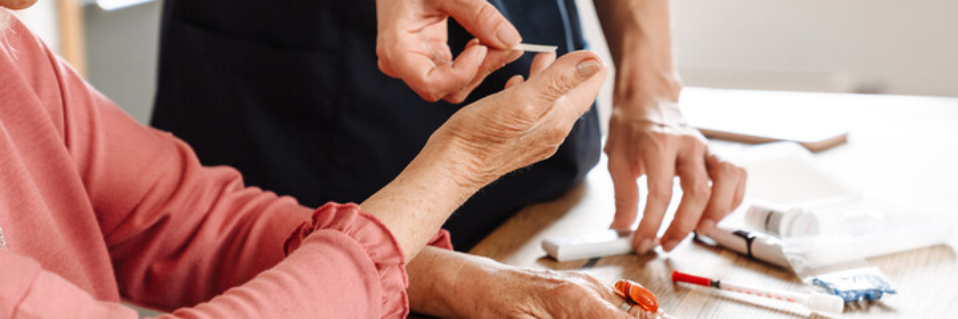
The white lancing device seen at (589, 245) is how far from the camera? 1.18 meters.
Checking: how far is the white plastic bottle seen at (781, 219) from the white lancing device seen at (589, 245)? 0.17 meters.
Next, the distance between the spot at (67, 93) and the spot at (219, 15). 0.27 meters.
